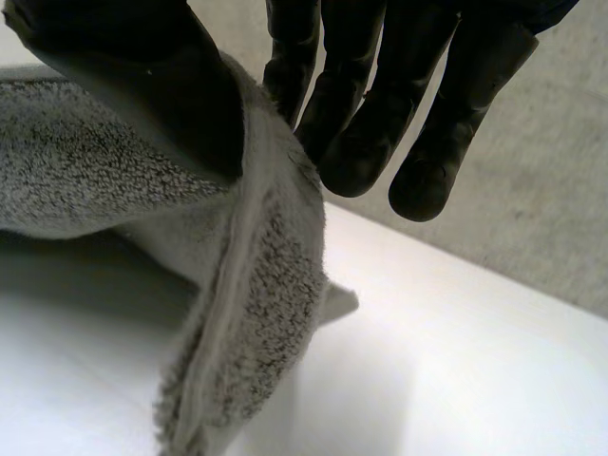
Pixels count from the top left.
The distance from the camera to the spot at column 590, row 24 is 511 millimetres.
Looking through the camera, the spot at column 509, row 161 is about 590 millimetres away.
The distance from the camera to the spot at column 477, row 210 comes out to 627 millimetres.
The spot at column 590, row 24 and the spot at column 509, row 161 sit about 204 millimetres from each other.
The distance from the camera to the spot at column 551, row 86 is 545 millimetres.
In this image, the depth of the spot at column 459, row 280 is roughly 570 millimetres.
The spot at column 515, row 92 sits 565 millimetres from the camera.
Judging by eye, the spot at column 533, row 200 is 590 millimetres from the camera.
